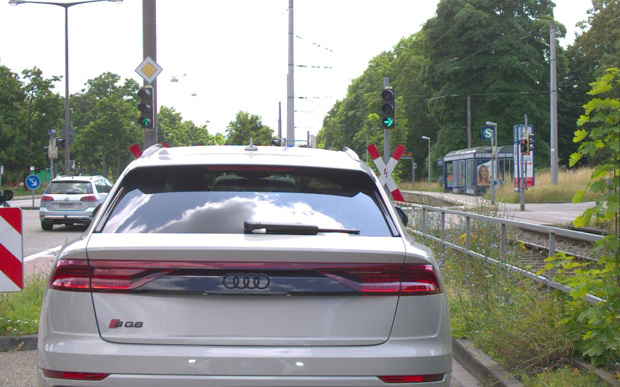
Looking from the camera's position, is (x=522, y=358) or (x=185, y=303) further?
(x=522, y=358)

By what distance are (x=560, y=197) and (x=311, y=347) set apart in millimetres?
48107

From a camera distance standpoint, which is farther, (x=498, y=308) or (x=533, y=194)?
(x=533, y=194)

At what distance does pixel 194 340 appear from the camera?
4.65 meters

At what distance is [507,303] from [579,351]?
0.64 m

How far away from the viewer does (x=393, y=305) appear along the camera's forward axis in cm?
475

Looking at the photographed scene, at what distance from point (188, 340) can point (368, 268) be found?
83 centimetres

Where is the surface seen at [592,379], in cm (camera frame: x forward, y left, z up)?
(737, -189, -126)

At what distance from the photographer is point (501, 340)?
816 cm

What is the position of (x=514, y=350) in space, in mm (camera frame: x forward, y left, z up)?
(8151, -1523, -1177)

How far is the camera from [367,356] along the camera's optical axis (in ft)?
15.5

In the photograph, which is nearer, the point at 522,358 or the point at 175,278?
the point at 175,278

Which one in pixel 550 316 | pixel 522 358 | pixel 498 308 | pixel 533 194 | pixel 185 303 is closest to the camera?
pixel 185 303

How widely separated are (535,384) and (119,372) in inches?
141

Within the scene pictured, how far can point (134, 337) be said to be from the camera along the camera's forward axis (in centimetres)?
466

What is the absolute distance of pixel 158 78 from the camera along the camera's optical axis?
22.2 m

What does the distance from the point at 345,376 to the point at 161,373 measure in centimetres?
77

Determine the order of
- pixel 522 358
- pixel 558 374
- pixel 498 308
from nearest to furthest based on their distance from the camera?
1. pixel 558 374
2. pixel 522 358
3. pixel 498 308

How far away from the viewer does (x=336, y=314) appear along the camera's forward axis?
4725mm

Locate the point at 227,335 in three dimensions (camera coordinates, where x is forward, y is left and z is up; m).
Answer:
(4.71, 0.34, -0.62)

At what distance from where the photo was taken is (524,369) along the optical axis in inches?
305

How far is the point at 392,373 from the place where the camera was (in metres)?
4.69

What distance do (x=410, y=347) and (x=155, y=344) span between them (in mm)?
1087
